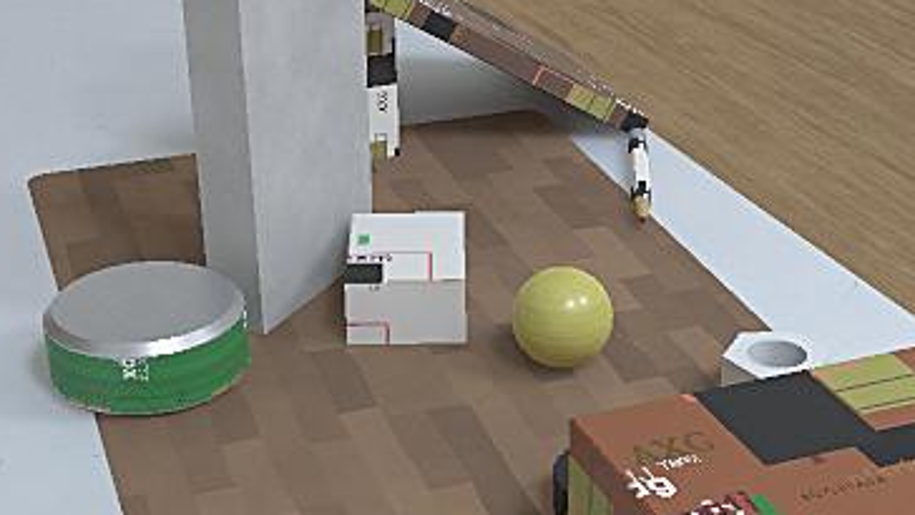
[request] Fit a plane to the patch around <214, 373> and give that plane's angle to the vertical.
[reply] 0°.
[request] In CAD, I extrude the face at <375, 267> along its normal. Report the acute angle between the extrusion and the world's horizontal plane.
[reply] 90°.
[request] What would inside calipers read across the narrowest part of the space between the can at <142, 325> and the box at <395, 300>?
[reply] 44 mm.
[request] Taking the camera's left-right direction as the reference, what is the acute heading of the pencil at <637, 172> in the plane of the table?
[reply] 86°.
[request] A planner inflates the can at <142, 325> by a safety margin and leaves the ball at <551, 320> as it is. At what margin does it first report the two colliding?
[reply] 113 mm.
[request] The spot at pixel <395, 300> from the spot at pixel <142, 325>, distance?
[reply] 113 mm.
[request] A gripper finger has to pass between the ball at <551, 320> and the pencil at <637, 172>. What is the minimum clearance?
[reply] 119 mm.
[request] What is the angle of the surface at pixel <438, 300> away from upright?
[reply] 0°.
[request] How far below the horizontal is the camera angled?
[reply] 25°.
